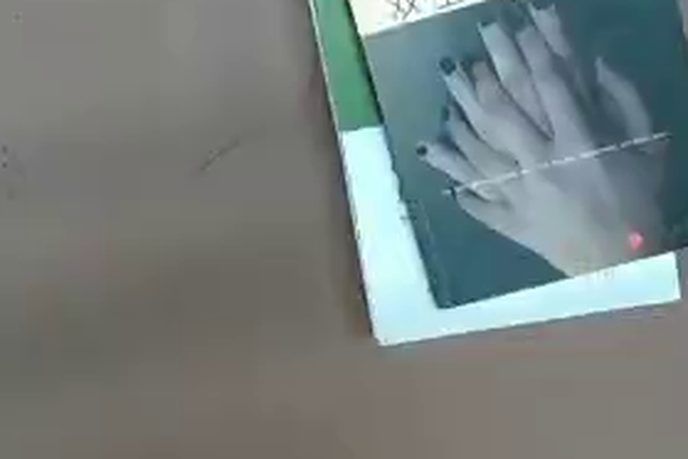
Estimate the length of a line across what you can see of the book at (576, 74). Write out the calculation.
Real span ≈ 16.4 cm
Edges: (383, 126), (686, 45)
Span in the image = sqrt((686 - 383)^2 + (126 - 45)^2) = 314 px
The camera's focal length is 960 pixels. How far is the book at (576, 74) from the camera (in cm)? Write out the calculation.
Distance = focal length * real span / span in the image = 960 * 16.4 / 314 = 50.1 cm
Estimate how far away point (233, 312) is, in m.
0.594
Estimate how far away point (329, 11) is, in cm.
52.2
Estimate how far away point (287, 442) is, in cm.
60.7
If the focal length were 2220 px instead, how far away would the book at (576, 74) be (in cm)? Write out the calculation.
Distance = focal length * real span / span in the image = 2220 * 16.4 / 314 = 115.9 cm
